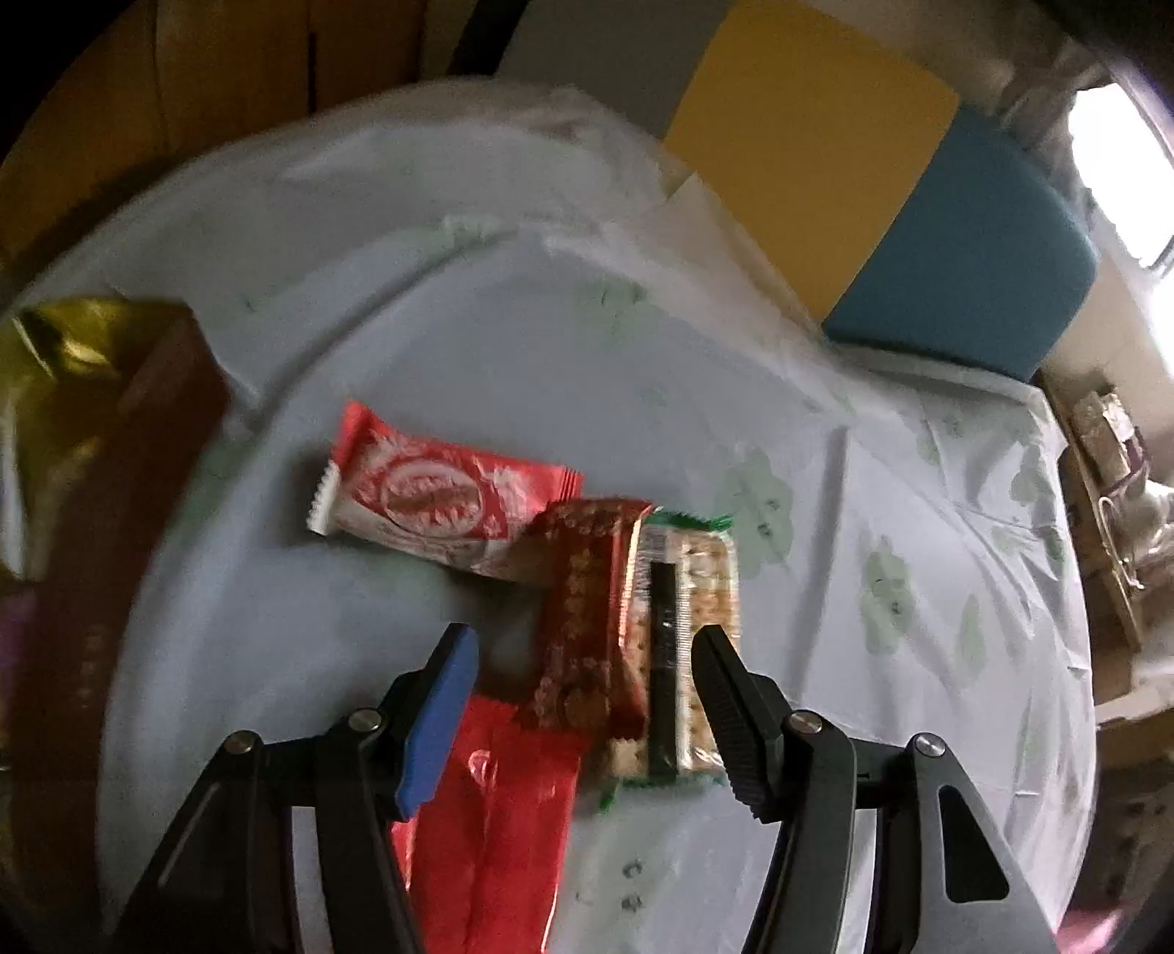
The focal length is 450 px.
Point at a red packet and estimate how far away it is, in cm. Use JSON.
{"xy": [454, 505], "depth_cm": 14.5}
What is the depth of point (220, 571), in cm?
12.3
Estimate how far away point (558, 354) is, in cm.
20.4
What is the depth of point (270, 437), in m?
0.146
